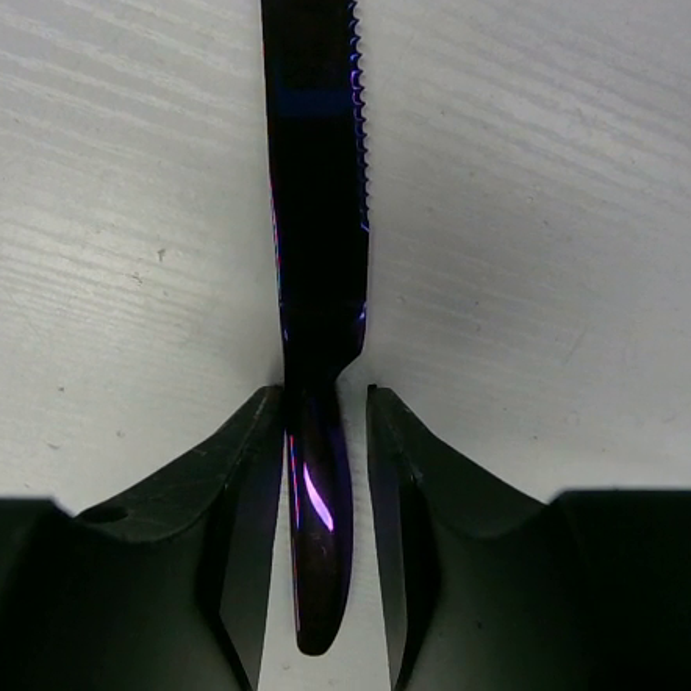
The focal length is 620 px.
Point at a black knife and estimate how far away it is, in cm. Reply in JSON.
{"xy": [316, 174], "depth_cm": 12.4}
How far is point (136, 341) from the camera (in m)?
0.142
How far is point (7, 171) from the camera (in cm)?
12.5
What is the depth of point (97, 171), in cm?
12.5
